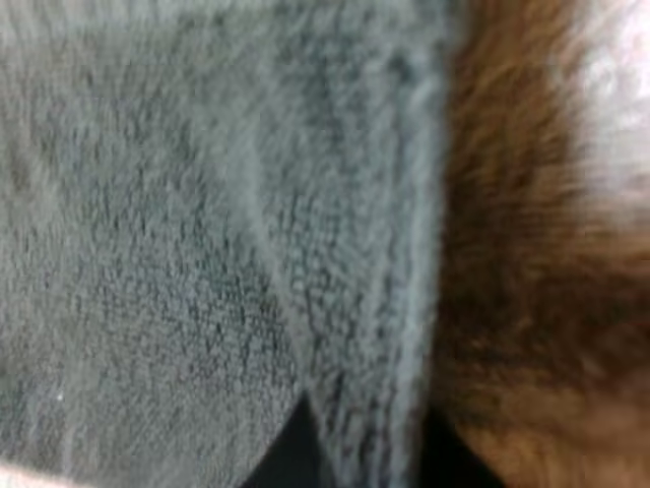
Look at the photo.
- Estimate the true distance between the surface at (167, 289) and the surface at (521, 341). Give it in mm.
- Estimated: 96mm.
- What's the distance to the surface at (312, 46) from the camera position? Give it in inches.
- That's 4.6in.
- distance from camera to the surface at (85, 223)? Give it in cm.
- 17.9cm from the camera.
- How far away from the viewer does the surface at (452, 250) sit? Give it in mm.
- Somewhere near 116mm.
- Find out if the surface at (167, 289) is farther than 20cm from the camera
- nope
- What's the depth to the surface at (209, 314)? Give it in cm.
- About 16.2cm.
